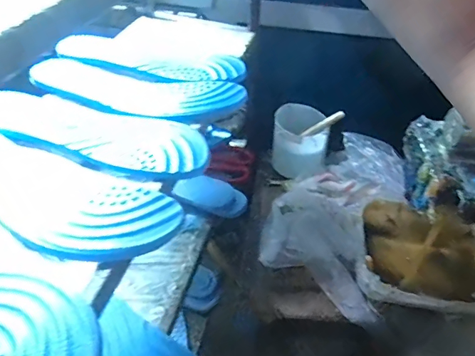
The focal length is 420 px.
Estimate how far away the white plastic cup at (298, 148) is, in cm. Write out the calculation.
Opposite edges: (295, 103), (295, 178)
True span ≈ 12.8 cm
Span in pixels = 178 - 103 = 75 px
Depth = focal length · true span / span in pixels = 420 · 12.8 / 75 = 71.7 cm
